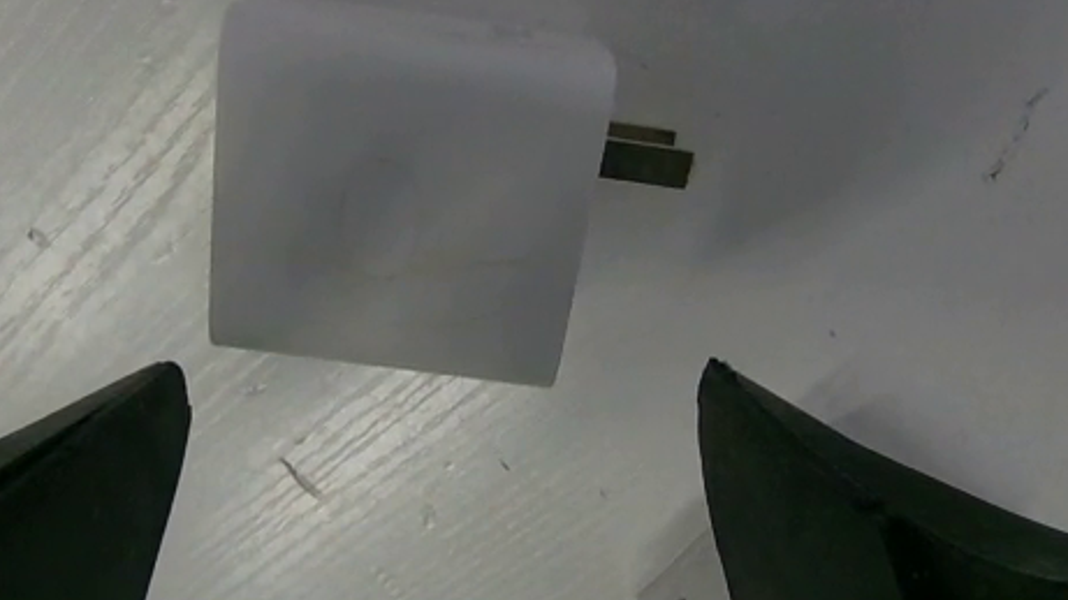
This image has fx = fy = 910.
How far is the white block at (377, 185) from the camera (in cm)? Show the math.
Actual size ≈ 5.4 cm
Opposite edges: (217, 166), (587, 212)
Size in pixels = √((587 - 217)² + (212 - 166)²) = 373 px
Depth = focal length · actual size / size in pixels = 910 · 5.4 / 373 = 13.2 cm
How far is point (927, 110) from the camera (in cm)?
15.9
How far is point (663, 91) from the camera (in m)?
0.157
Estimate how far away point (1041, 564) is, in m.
0.071
